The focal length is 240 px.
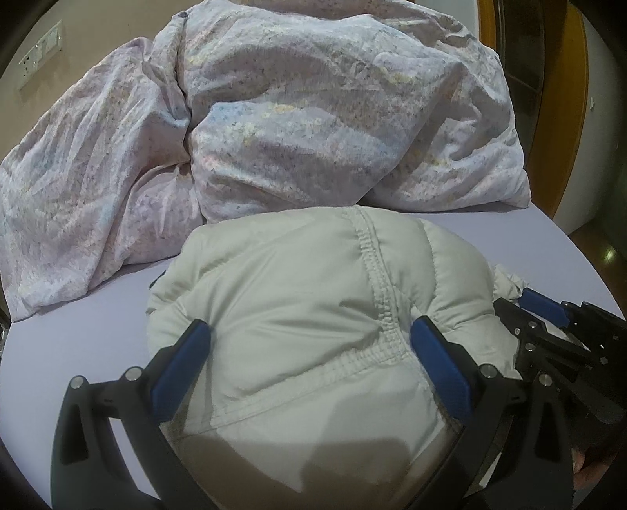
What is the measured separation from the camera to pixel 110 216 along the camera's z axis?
0.217 meters

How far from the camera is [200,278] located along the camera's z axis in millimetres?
127

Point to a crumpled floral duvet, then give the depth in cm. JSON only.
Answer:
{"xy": [294, 118], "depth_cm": 23.4}

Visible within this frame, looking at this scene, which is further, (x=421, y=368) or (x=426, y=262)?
(x=426, y=262)

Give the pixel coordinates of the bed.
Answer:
(98, 310)

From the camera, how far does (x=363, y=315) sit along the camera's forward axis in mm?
106

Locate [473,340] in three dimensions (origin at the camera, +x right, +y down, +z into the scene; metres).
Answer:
(0.086, 0.045, 0.102)

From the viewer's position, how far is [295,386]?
8.9 cm

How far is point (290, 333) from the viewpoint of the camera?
99 mm

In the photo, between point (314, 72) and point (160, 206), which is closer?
point (314, 72)

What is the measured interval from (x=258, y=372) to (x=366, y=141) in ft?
0.832

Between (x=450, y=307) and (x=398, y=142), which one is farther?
(x=398, y=142)

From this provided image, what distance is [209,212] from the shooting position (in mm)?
261

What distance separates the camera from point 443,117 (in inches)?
9.73

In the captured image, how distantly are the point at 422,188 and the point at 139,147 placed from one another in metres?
0.361

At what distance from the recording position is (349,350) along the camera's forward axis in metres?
0.097

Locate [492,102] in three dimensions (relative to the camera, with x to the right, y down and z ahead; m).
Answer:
(0.275, -0.234, 0.232)

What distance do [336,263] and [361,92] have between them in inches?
8.37
